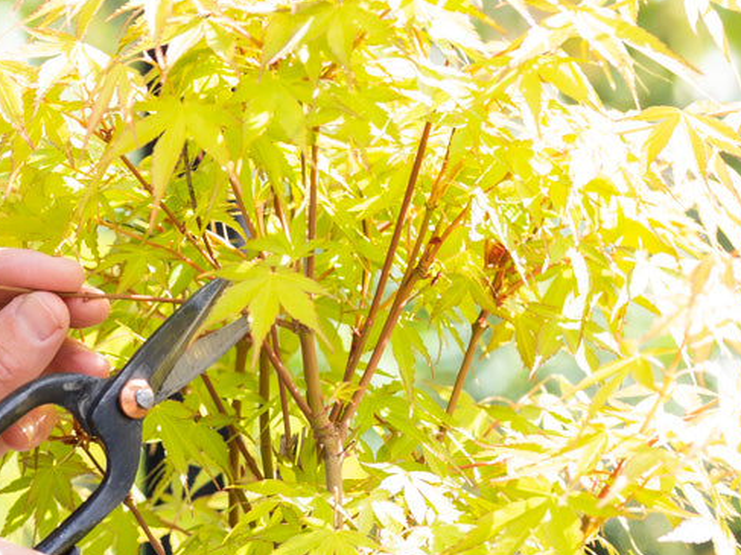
In three-dimensional space, how far apart are the plant branch @ column 388, row 260 and the point at column 402, row 9? Answer: 85 mm.
What's the distance to the plant branch @ column 388, row 260 from the camera position? Answer: 625 mm.
Estimate the camera's range to the scissors. Answer: 627 mm.
